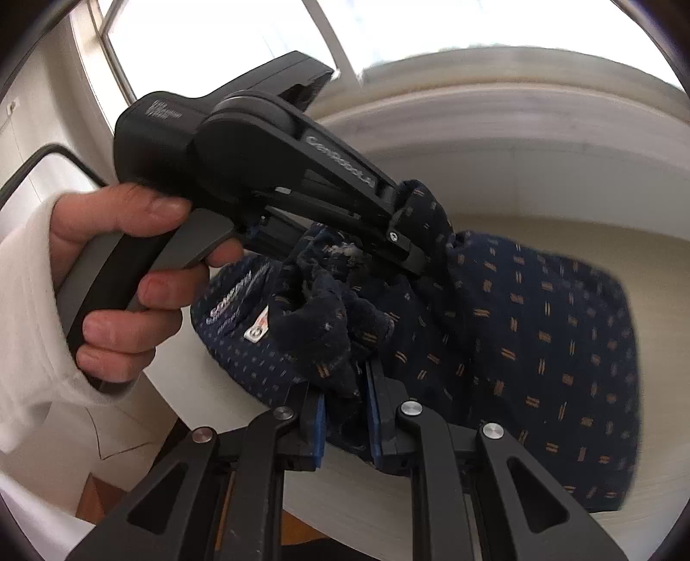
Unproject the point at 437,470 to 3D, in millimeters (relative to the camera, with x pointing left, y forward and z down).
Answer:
(-22, 49, 42)

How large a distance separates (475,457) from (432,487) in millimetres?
21

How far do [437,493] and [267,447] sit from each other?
4.3 centimetres

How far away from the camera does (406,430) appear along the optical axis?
6.8 centimetres

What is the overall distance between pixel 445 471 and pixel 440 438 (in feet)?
0.039

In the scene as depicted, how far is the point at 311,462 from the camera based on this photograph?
61mm

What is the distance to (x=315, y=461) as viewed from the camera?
0.061 m

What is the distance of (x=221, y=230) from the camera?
0.100 m

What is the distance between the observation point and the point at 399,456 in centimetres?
6.1

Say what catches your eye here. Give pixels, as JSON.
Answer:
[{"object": "window", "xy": [215, 39]}, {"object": "pants", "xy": [538, 345]}, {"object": "white sleeve", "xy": [30, 327]}]

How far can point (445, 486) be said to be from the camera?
0.144 feet

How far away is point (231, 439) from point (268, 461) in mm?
19

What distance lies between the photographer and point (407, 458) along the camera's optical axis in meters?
0.061

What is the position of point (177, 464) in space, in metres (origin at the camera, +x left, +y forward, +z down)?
(0.044, 0.049, 0.046)

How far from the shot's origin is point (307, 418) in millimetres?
71
